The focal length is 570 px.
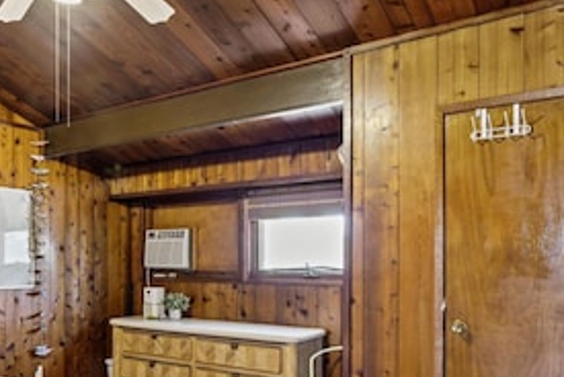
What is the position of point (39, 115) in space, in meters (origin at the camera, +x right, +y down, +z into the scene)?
(-2.02, -0.63, 4.60)

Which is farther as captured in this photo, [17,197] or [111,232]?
[111,232]

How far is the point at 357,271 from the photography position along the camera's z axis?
3.30 meters

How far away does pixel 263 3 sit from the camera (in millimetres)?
3222

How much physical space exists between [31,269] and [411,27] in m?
3.26

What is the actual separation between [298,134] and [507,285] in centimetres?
198

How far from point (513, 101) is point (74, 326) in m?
3.74

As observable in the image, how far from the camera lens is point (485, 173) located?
3.06 m

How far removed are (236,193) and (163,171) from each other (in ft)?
2.27

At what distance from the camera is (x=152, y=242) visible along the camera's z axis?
532 centimetres

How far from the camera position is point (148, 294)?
5021 millimetres

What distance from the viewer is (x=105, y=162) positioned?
5185mm

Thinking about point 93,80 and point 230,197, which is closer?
point 93,80

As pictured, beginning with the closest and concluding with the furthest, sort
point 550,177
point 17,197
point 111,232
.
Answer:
point 550,177, point 17,197, point 111,232

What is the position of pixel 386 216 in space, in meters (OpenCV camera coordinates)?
(0.51, 0.16, 3.27)

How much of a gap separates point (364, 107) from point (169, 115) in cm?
137

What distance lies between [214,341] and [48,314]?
5.00ft

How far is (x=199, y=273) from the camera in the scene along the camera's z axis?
519 cm

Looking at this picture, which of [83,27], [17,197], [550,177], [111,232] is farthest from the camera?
[111,232]

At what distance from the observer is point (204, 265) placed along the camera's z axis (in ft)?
17.0

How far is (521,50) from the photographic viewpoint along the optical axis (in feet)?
10.1

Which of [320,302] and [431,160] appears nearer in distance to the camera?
[431,160]

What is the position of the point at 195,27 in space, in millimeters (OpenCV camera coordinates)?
(-524, -913, 3435)
